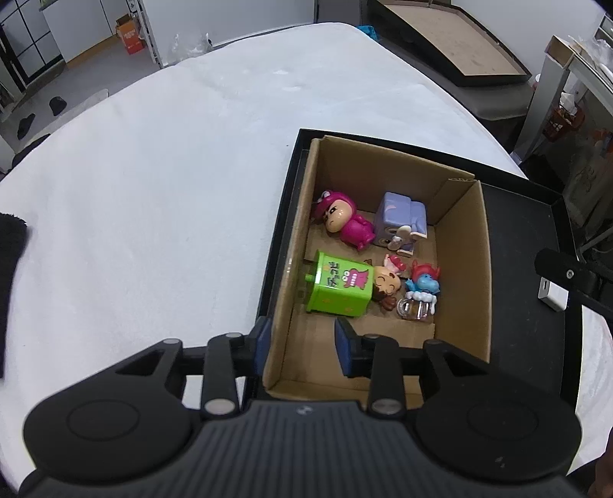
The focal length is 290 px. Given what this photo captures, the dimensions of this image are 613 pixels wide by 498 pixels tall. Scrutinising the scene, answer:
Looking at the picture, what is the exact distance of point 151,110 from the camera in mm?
373

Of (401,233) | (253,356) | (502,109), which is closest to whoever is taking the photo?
(253,356)

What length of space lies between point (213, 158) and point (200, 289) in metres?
0.167

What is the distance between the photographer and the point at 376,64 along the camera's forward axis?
41.4 cm

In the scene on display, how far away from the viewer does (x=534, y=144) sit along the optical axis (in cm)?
44.8

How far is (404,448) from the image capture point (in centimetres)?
4.4

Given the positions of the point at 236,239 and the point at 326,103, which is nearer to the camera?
the point at 236,239

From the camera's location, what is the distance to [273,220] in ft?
0.956

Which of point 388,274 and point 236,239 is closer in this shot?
point 388,274

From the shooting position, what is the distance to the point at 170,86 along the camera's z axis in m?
0.397

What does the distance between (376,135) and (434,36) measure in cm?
43.9

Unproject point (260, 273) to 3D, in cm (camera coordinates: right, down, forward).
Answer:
(-4.0, 1.9, 26.8)

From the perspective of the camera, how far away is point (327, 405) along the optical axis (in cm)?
6.0

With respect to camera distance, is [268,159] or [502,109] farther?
[502,109]

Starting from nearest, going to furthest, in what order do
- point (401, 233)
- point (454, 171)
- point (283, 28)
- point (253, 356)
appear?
point (253, 356) → point (454, 171) → point (401, 233) → point (283, 28)

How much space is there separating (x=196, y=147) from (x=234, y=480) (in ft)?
1.213

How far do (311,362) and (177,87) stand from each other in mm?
471

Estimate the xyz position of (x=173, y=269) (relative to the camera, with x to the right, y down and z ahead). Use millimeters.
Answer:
(-132, 16, 268)

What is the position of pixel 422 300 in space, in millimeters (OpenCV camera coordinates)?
(105, 41, 233)

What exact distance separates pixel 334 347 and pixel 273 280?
0.081m

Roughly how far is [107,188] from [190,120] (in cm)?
15.3

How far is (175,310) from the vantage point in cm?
25.2

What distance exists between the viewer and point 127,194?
1.008 feet
